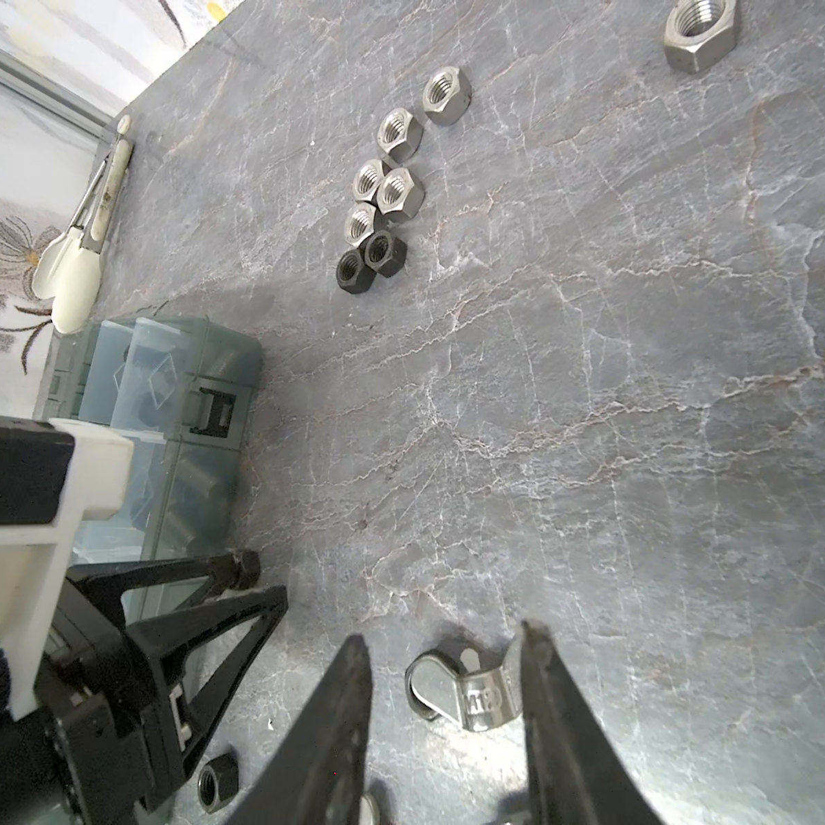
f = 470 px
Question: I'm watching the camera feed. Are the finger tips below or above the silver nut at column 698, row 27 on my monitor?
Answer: below

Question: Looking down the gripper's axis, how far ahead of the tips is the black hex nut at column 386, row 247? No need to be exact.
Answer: 204mm

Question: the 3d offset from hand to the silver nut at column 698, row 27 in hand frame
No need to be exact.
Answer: right by 102mm, up by 126mm and forward by 161mm

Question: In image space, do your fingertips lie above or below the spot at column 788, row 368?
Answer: below

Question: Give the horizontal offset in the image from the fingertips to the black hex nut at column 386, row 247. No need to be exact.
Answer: left by 27mm

